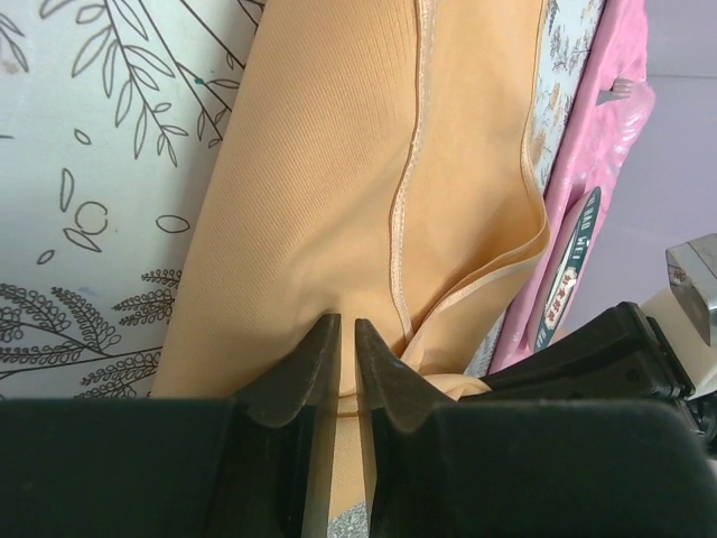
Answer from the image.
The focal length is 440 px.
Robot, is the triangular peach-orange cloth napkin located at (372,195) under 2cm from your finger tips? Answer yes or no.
no
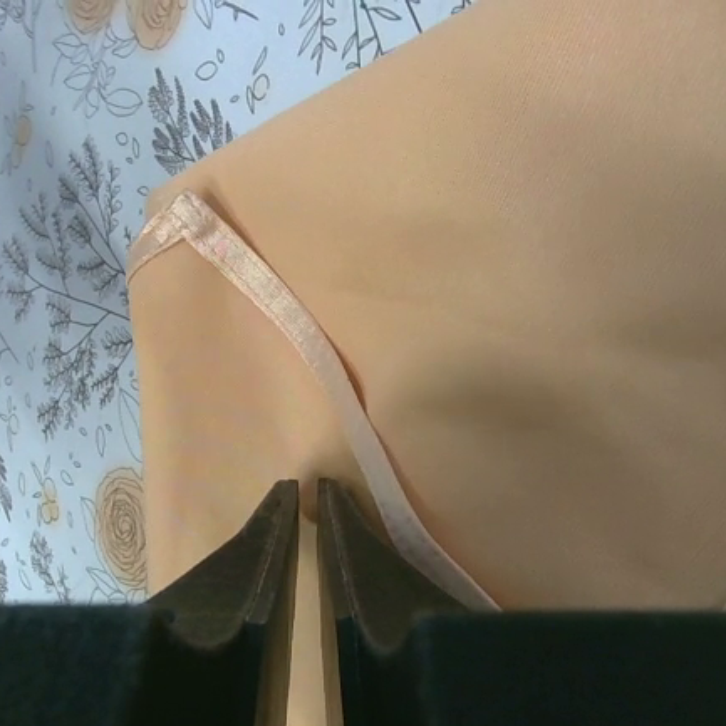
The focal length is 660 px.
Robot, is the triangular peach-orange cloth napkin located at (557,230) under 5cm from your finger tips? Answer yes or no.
no
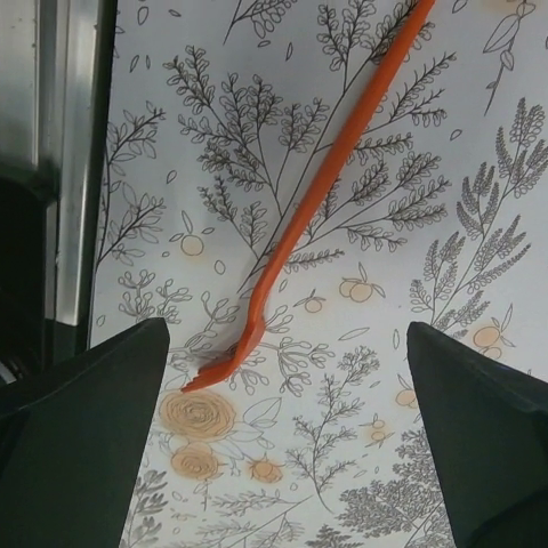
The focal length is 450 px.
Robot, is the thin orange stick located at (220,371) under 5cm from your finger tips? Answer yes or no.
no
